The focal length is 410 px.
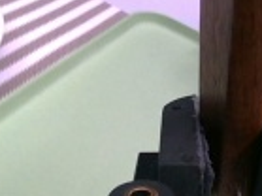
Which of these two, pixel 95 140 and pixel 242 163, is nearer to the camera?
pixel 242 163

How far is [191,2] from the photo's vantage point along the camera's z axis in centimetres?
52.4

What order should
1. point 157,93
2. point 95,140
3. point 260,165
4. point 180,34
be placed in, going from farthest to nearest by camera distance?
1. point 180,34
2. point 157,93
3. point 95,140
4. point 260,165

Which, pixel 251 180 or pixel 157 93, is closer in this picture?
pixel 251 180

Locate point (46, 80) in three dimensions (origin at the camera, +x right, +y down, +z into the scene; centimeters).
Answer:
(-6.5, -1.4, 33.5)

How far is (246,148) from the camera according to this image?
87 millimetres

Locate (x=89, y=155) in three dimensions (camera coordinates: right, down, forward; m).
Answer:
(-0.028, 0.041, 0.294)

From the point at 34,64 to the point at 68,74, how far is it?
3.1 centimetres

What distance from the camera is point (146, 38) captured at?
42.8 centimetres

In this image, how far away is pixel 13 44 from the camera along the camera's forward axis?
1.241 ft

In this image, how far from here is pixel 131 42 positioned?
41.7 centimetres

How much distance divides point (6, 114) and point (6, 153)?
1.36 inches

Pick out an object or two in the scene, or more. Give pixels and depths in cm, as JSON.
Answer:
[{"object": "brown wooden handle", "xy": [246, 12], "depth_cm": 7.0}]

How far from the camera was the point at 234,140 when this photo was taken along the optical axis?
86 millimetres

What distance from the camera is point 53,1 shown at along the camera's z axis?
1.480 feet

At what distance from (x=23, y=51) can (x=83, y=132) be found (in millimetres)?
107

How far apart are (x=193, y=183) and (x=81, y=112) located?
0.25 m

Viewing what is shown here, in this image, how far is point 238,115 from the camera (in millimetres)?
82
